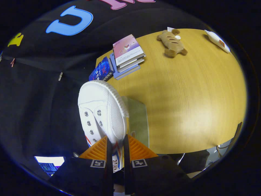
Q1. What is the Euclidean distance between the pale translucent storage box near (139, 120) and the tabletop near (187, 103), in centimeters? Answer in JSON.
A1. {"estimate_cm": 20.6}

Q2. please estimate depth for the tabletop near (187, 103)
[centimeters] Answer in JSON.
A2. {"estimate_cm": 30.3}

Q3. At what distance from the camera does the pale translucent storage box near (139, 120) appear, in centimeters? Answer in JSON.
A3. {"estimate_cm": 30.5}

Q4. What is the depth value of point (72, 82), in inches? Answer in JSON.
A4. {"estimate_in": 35.2}

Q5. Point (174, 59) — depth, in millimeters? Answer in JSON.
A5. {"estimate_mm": 361}

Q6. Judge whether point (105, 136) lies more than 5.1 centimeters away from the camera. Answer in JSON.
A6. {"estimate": true}

